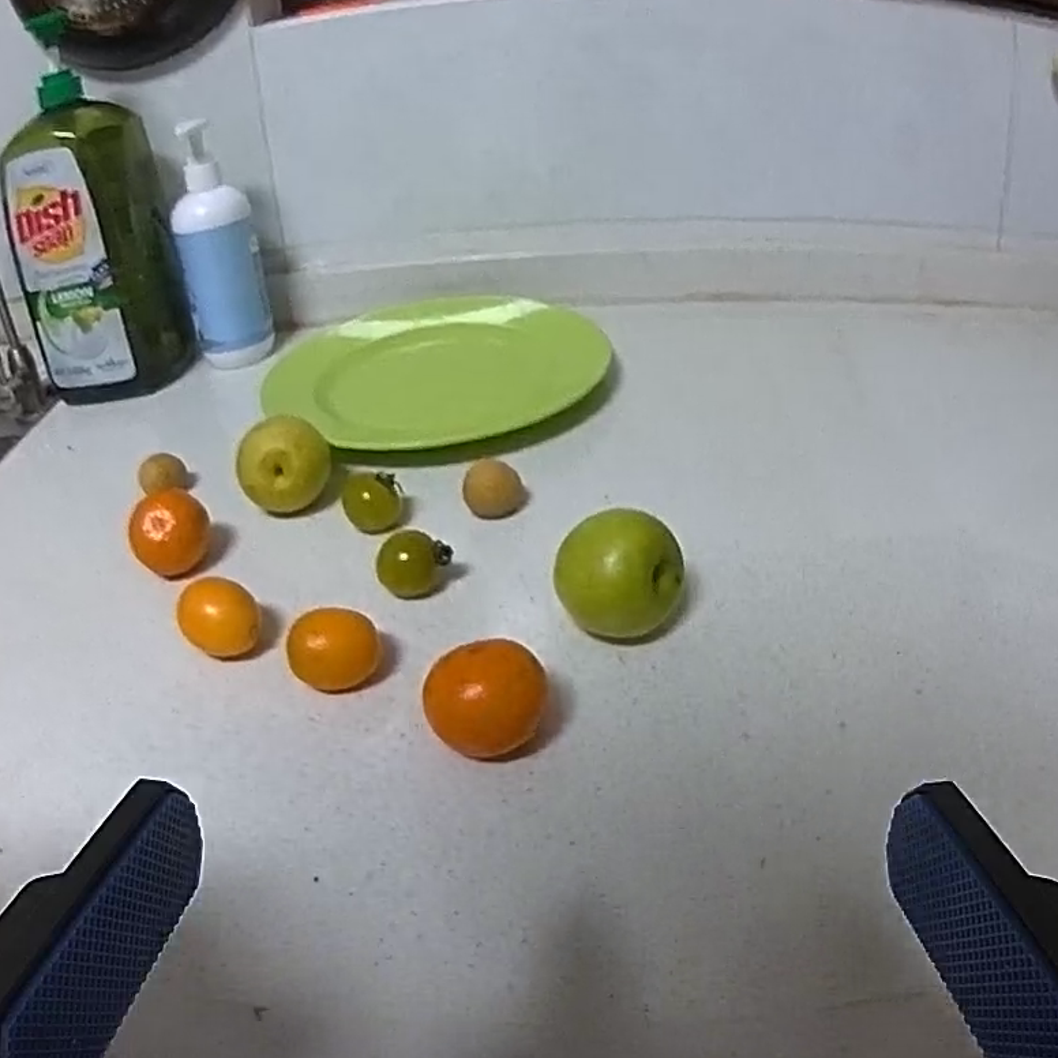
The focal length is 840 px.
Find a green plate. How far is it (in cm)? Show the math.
Pixel: (421, 376)
Opposite edges: (262, 401), (610, 346)
Apparent span = √((610 − 262)² + (401 − 346)²) = 352 px
Actual span ≈ 22.0 cm
Distance from the camera = focal length × actual span / apparent span = 840 × 22.0 / 352 = 52.5 cm
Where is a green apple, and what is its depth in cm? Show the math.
Pixel: (618, 566)
Opposite edges: (618, 509), (618, 640)
Apparent span = 640 − 509 = 131 px
Actual span ≈ 4.9 cm
Distance from the camera = focal length × actual span / apparent span = 840 × 4.9 / 131 = 31.4 cm
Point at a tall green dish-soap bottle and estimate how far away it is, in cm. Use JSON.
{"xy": [81, 179], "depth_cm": 47.0}
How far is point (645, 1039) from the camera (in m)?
0.20
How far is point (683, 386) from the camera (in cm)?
51.1
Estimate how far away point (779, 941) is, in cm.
21.8
